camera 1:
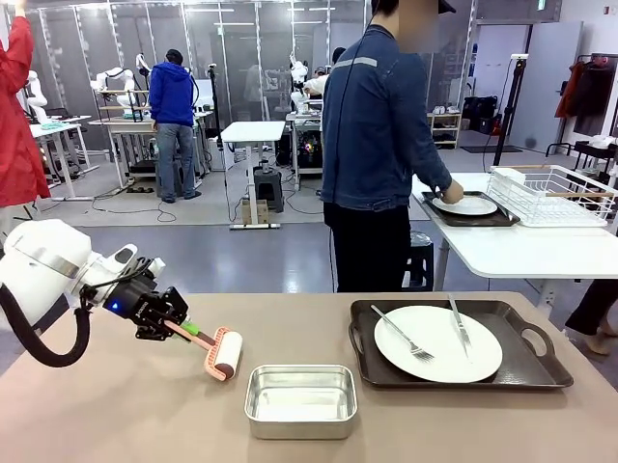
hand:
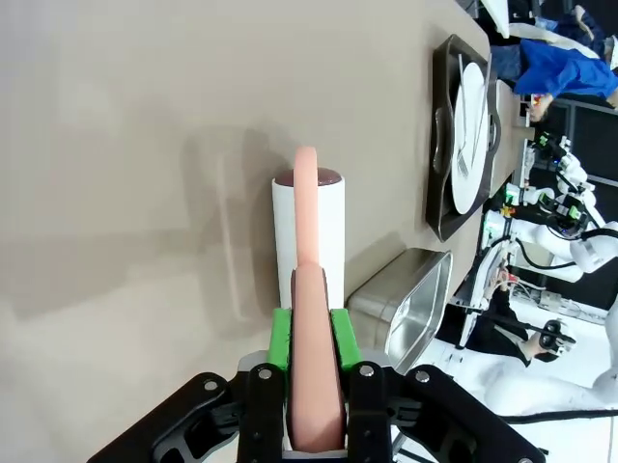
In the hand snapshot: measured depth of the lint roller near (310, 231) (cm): 15.9
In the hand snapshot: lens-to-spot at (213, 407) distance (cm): 9.2
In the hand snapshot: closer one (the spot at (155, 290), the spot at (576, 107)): spot at (155, 290)
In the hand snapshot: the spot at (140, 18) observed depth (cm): 12.3
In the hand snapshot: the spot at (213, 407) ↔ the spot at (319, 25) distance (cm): 23.7
